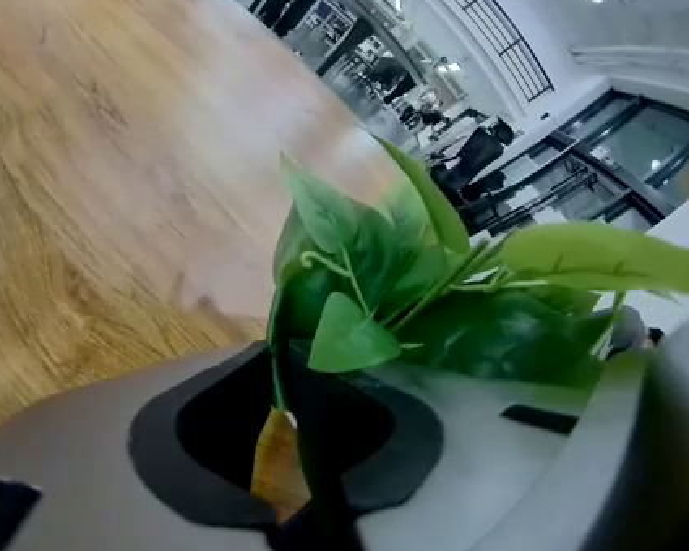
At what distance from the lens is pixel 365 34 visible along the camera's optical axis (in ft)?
2.933

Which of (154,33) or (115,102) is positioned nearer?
(115,102)

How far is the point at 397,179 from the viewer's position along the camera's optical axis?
0.643m

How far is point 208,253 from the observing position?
0.512 ft

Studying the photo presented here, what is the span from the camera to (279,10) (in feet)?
4.981

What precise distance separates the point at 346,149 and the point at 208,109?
30.0 centimetres

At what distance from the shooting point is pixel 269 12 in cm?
151.4

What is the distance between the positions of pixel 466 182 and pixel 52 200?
8.383ft

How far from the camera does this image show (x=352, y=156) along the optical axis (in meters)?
0.453

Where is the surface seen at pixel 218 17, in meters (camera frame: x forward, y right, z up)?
(0.283, -0.230, 0.536)

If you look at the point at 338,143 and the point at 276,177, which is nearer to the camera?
the point at 276,177

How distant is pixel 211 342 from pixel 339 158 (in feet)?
1.218

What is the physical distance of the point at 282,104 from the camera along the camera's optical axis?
0.324 metres

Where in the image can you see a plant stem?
(278, 368)

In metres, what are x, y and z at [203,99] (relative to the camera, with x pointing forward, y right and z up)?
(0.192, -0.148, 0.192)

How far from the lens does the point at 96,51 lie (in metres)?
0.092

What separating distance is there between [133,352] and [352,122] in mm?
658

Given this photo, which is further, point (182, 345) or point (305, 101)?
point (305, 101)
